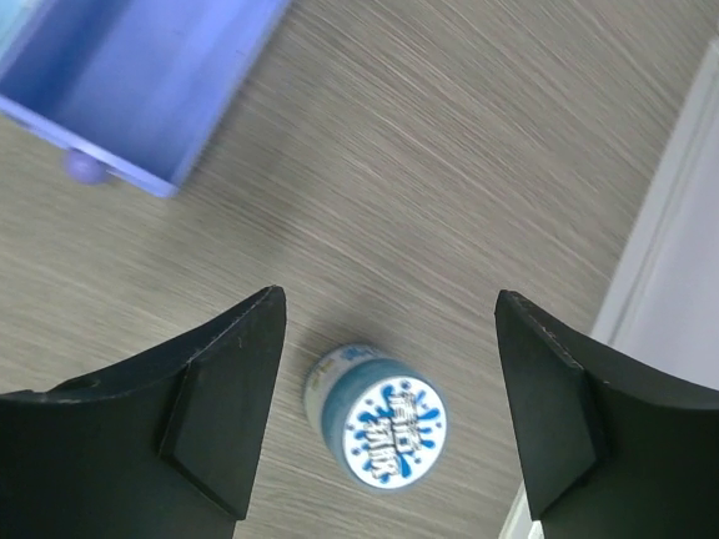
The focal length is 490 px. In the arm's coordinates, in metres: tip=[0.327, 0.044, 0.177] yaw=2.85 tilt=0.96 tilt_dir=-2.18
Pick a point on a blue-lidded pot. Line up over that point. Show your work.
Blue-lidded pot: pixel (380, 419)
Going straight down, the gripper lands at: (282, 272)
Offset right in the picture: about 0.036 m
Offset up in the picture: about -0.073 m
Picture right, in the arm's axes = (cos(yaw), sin(yaw)) = (cos(2.85), sin(2.85)) = (-0.958, 0.287)
Picture up, in the arm's axes = (-sin(yaw), cos(yaw)) = (-0.287, -0.958)
Move = offset right * picture right + offset up * picture up = 0.036 * (-0.958, 0.287) + (-0.073) * (-0.287, -0.958) = (-0.014, 0.080) m
New position = tip + move = (0.327, 0.044) + (-0.014, 0.080) = (0.313, 0.124) m
Distance to move = sqrt((-0.014)^2 + 0.080^2) = 0.081 m
Lined up to begin with (within 0.02 m)? 0.081 >= 0.02, so no
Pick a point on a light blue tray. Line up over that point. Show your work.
Light blue tray: pixel (125, 67)
Going straight down, the gripper lands at: (282, 272)
Offset right in the picture: about -0.086 m
Offset up in the picture: about 0.110 m
Picture right, in the arm's axes = (cos(yaw), sin(yaw)) = (cos(2.85), sin(2.85)) = (-0.958, 0.287)
Picture up, in the arm's axes = (-sin(yaw), cos(yaw)) = (-0.287, -0.958)
Move = offset right * picture right + offset up * picture up = -0.086 * (-0.958, 0.287) + 0.110 * (-0.287, -0.958) = (0.051, -0.130) m
New position = tip + move = (0.327, 0.044) + (0.051, -0.130) = (0.378, -0.086) m
Distance to move = sqrt(0.051^2 + (-0.130)^2) = 0.140 m
Lined up to begin with (within 0.02 m)? 0.140 >= 0.02, so no
